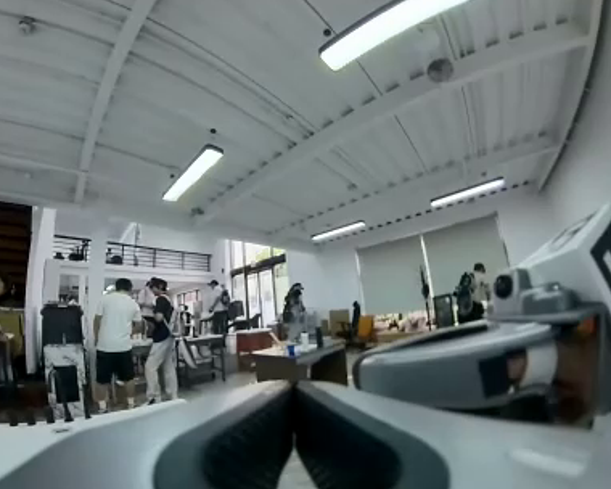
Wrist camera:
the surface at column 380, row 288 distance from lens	503 centimetres
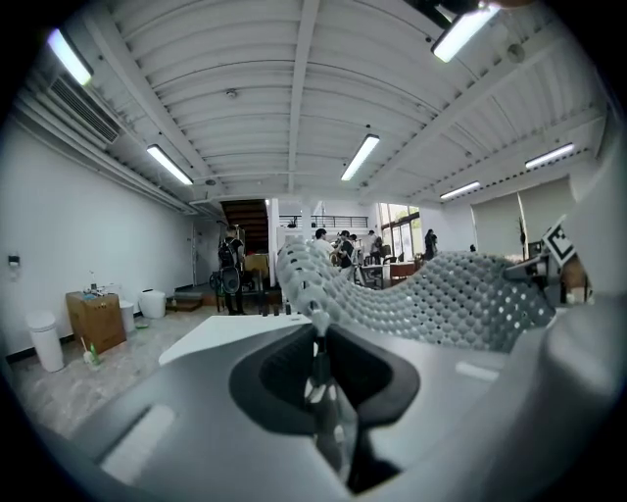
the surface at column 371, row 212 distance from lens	529 centimetres
